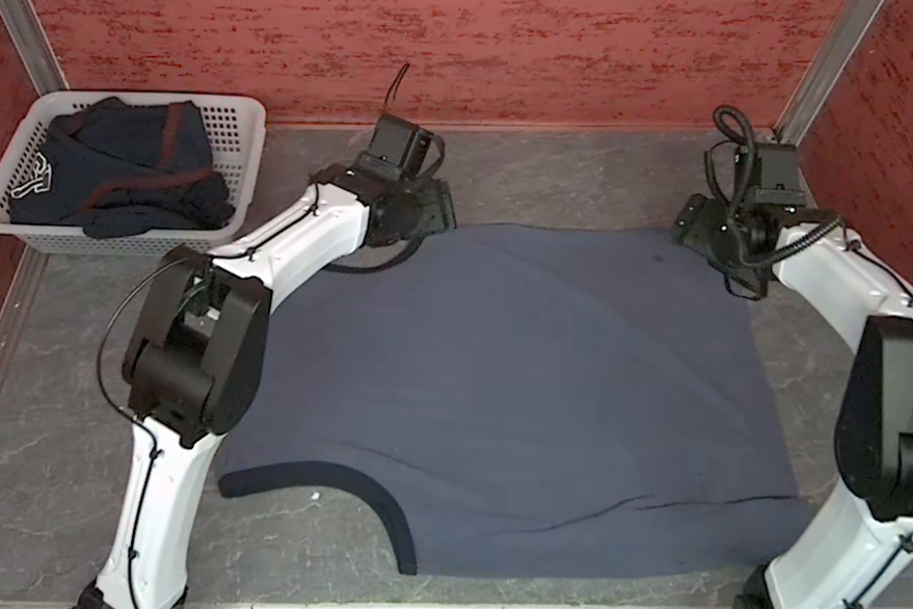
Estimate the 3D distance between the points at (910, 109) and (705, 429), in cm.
50.9
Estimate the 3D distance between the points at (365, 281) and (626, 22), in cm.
54.2
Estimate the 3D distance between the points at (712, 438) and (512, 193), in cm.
43.7
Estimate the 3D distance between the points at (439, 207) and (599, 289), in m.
0.283
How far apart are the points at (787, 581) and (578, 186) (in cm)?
63.8
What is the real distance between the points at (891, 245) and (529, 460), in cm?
59.2
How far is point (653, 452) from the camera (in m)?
0.918
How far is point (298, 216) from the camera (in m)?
0.673
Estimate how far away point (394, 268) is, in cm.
106.2
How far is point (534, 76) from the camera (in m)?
1.191
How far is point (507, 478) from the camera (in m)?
0.880
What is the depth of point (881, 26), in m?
1.065
